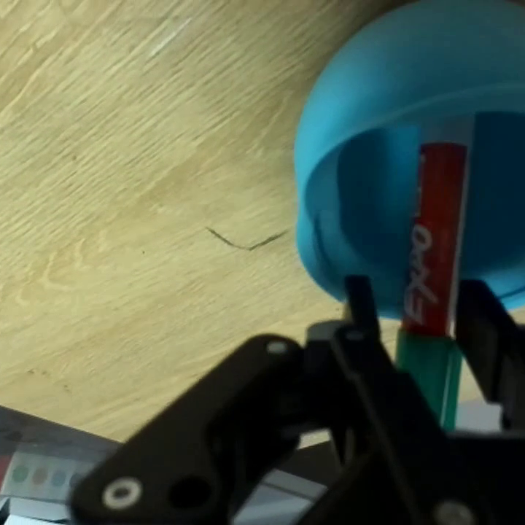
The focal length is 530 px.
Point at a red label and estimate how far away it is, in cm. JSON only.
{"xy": [441, 173], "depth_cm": 16.1}
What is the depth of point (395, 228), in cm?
18.3
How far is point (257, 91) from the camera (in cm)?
19.8
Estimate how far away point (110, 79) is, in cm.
19.3
